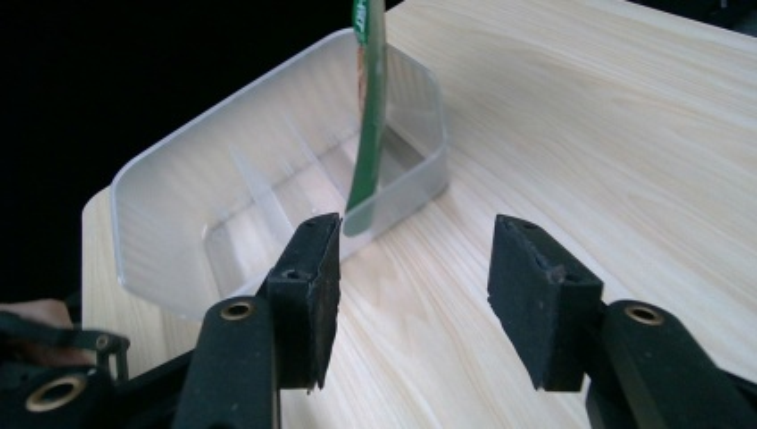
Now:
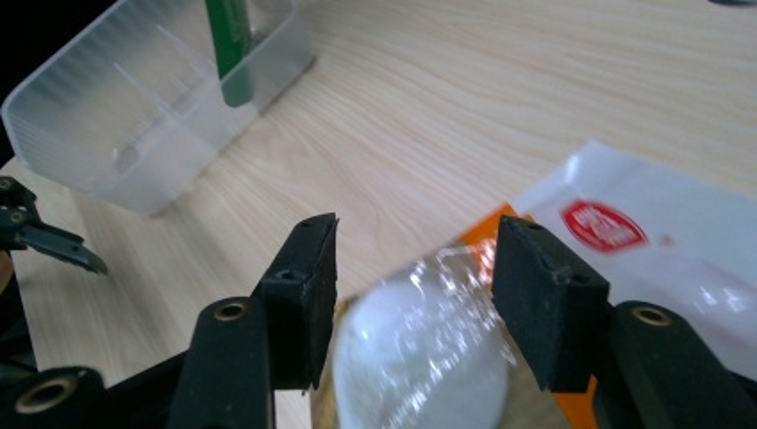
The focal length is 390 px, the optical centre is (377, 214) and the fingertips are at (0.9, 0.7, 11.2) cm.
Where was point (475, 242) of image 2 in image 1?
out of view
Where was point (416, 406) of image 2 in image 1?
out of view
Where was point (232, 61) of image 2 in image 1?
[365, 194]
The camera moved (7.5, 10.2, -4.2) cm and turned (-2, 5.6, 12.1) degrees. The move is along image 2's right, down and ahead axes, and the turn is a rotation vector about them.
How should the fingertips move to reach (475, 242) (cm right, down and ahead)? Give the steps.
Same point in image 1: out of view, so can't triangulate
Depth by eye ≈ 19.5 cm
Right of the camera = (x - centre x) * depth / focal length = (475 - 377) * 19.5 / 390 = 4.9 cm
Down from the camera = (y - centre y) * depth / focal length = (242 - 214) * 19.5 / 390 = 1.4 cm
Offset = (right, down, depth) - fingertips = (4.9, 1.4, 19.5) - (0.9, 0.7, 11.2) = (4.0, 0.7, 8.3) cm
Between the fingers? no
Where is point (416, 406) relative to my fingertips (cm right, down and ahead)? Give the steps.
Same point in image 1: out of view, so can't triangulate
Depth by eye ≈ 15.8 cm
Right of the camera = (x - centre x) * depth / focal length = (416 - 377) * 15.8 / 390 = 1.6 cm
Down from the camera = (y - centre y) * depth / focal length = (406 - 214) * 15.8 / 390 = 7.8 cm
Offset = (right, down, depth) - fingertips = (1.6, 7.8, 15.8) - (0.9, 0.7, 11.2) = (0.7, 7.1, 4.6) cm
Between the fingers? no
